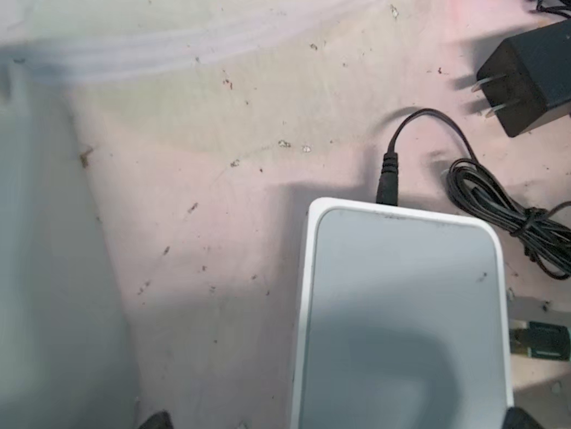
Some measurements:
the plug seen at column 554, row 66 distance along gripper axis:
104 mm
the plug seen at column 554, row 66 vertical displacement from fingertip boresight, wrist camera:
up by 69 mm
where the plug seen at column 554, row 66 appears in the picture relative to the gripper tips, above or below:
above
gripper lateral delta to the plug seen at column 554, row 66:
right by 96 mm
